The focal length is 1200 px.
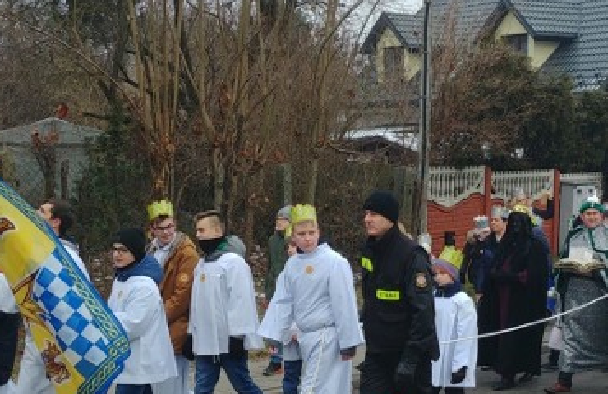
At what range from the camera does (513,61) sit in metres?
22.3

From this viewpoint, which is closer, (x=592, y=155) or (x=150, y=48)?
(x=150, y=48)

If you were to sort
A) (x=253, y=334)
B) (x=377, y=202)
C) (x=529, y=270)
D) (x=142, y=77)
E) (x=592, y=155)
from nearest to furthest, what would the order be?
1. (x=377, y=202)
2. (x=253, y=334)
3. (x=529, y=270)
4. (x=142, y=77)
5. (x=592, y=155)

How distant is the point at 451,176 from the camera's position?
823 inches

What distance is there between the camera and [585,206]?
37.0 feet

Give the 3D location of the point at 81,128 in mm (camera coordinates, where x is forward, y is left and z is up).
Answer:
(21384, 3810, 1161)

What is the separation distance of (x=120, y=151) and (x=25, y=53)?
5099mm

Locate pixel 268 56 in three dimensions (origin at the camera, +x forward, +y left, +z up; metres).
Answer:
(16.57, 0.46, 1.90)

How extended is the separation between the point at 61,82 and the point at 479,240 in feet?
48.4

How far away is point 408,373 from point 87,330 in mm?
1971

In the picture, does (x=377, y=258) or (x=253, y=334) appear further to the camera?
(x=253, y=334)

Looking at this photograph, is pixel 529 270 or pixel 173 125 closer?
pixel 529 270

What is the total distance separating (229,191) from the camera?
56.2 feet

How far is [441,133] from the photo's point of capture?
21610 millimetres

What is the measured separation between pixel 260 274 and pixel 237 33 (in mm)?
4078

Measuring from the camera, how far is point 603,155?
24599mm

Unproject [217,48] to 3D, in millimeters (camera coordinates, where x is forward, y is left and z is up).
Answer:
(16973, 1173, 2049)

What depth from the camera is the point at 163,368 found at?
25.1 feet

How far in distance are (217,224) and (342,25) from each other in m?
9.72

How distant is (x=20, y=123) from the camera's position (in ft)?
86.3

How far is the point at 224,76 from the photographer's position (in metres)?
16.3

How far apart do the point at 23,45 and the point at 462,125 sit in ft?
26.2

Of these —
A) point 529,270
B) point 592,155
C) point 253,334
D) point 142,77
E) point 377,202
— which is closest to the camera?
point 377,202
